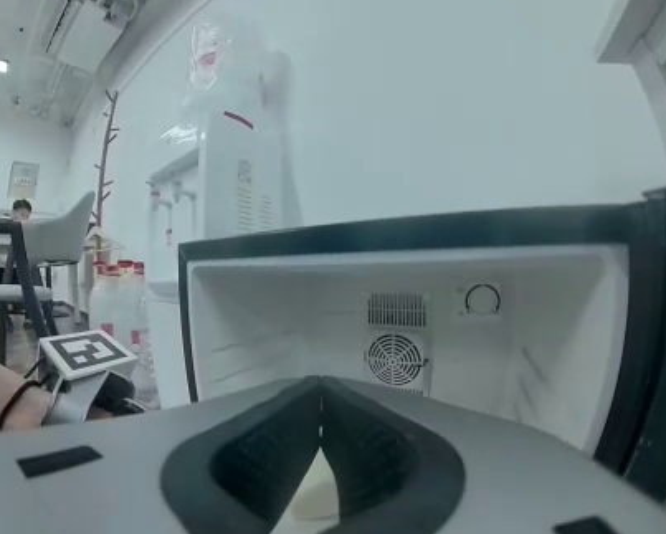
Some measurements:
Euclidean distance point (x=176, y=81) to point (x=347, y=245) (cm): 158.9
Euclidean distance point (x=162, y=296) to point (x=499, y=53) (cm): 104.0
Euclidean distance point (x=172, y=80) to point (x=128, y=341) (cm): 138.9
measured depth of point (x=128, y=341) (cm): 82.8
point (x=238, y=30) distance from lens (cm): 57.8
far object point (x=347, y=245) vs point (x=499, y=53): point (x=499, y=53)
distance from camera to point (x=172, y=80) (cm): 105.4
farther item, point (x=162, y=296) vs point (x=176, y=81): point (x=176, y=81)
